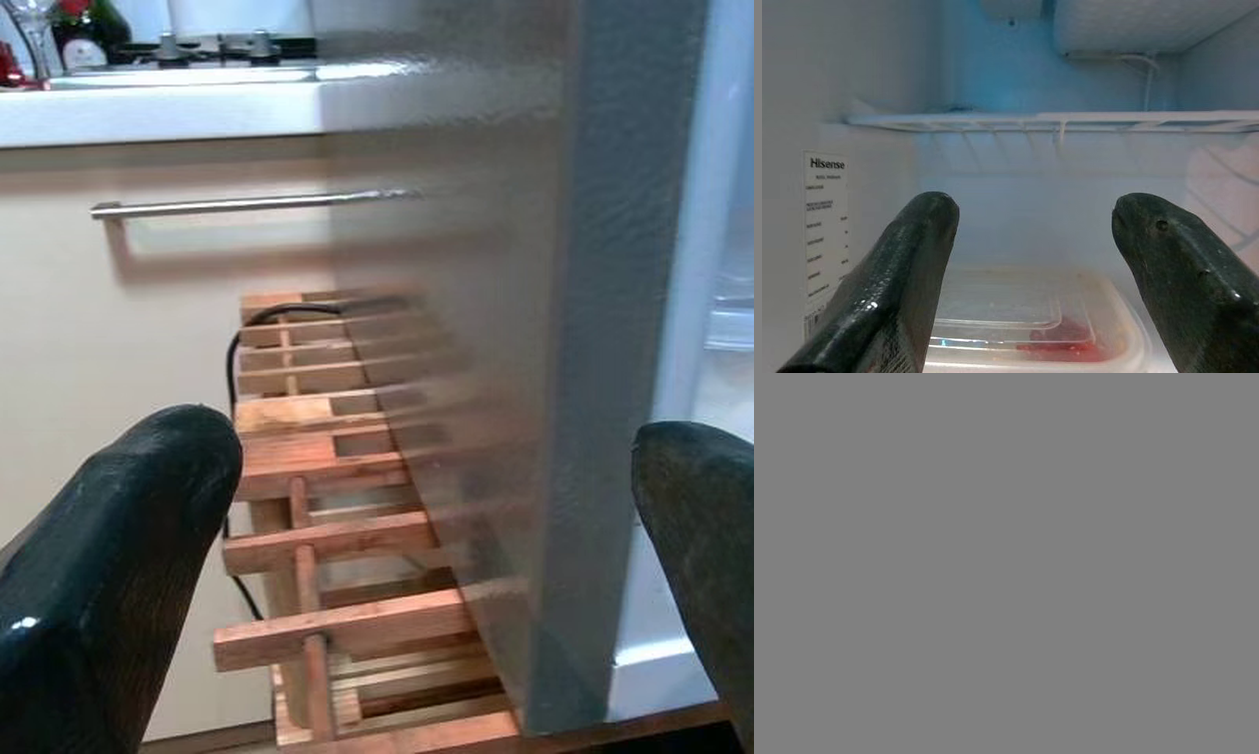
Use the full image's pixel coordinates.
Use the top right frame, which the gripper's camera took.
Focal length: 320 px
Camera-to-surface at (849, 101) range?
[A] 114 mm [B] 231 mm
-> B
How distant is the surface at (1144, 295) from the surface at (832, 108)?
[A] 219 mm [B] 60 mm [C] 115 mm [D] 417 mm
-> A
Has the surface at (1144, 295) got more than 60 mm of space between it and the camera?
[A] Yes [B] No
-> A
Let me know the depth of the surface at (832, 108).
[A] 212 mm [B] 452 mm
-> A
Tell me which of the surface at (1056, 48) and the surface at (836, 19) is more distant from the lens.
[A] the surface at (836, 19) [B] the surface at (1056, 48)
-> B
